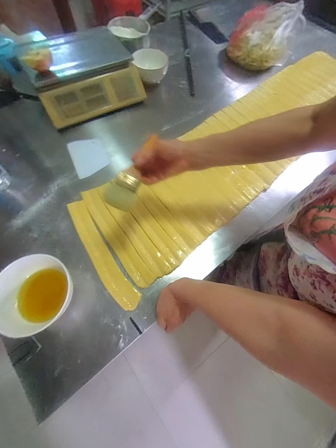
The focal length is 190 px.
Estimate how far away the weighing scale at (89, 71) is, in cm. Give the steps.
Opposite edges: (37, 91), (132, 58)
Actual span ≈ 35.1 cm
Span in the image = √((132 - 37)² + (91 - 58)²) = 101 px
Depth = focal length · actual span / span in the image = 190 · 35.1 / 101 = 66.0 cm
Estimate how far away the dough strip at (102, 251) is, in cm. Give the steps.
Opposite edges: (68, 203), (134, 309)
Actual span ≈ 31.3 cm
Span in the image = √((134 - 68)² + (309 - 203)²) = 125 px
Depth = focal length · actual span / span in the image = 190 · 31.3 / 125 = 47.6 cm
